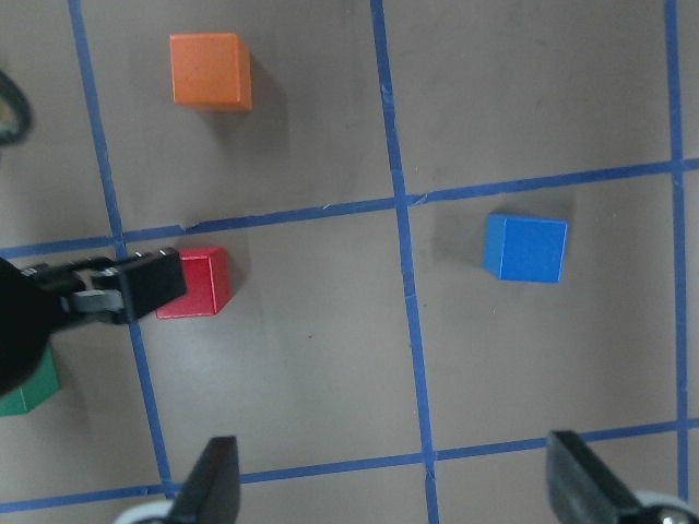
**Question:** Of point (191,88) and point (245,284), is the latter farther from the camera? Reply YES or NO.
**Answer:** YES

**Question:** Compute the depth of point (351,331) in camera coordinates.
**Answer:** approximately 45 cm

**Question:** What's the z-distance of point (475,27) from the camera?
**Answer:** approximately 41 cm

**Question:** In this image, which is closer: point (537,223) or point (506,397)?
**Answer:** point (537,223)

